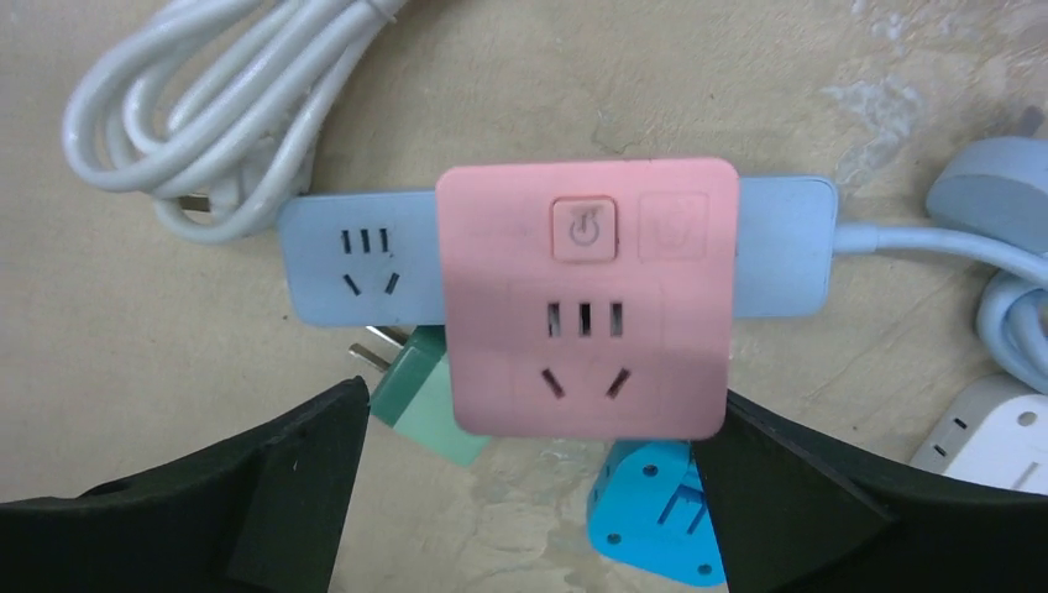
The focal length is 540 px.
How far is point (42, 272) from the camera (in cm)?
21.6
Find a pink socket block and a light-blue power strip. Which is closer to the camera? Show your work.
Pink socket block: at (587, 246), depth ≈ 10.5 cm
Light-blue power strip: at (359, 237), depth ≈ 17.1 cm
Depths: 10.5 < 17.1
Answer: pink socket block
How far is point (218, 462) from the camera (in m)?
0.088
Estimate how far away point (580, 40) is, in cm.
17.3
